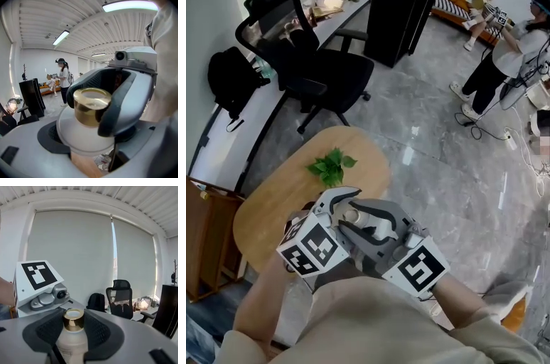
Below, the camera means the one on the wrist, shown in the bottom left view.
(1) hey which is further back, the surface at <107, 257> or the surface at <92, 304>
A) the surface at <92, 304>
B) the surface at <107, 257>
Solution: B)
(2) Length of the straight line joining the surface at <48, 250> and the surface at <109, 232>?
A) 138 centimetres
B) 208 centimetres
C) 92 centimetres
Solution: A)
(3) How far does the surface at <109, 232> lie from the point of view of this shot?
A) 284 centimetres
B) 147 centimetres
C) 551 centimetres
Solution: B)
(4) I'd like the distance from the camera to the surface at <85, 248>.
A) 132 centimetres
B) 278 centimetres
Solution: A)
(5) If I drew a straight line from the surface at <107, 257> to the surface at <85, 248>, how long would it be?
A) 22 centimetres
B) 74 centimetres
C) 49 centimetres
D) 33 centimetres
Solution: C)
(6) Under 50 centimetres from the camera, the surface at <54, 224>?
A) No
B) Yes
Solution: A)
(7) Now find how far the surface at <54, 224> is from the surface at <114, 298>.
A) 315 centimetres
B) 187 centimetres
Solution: B)
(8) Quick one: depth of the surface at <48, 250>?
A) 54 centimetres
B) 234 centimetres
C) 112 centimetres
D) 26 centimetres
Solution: C)
